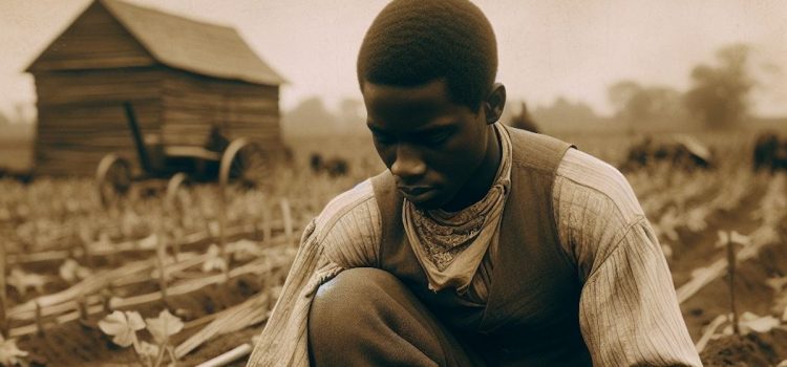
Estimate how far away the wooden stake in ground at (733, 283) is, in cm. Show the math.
Edge pixels: (730, 231), (735, 334)
Actual size ≈ 36.4 cm
Apparent size = √((735 - 730)² + (334 - 231)²) = 103 px
Focal length ≈ 740 px
Depth = focal length × actual size / apparent size = 740 × 36.4 / 103 = 261.5 cm
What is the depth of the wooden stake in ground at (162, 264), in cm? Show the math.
Edge pixels: (161, 215), (164, 302)
Actual size ≈ 36.6 cm
Apparent size = √((164 - 161)² + (302 - 215)²) = 87 px
Depth = focal length × actual size / apparent size = 740 × 36.6 / 87 = 311.3 cm
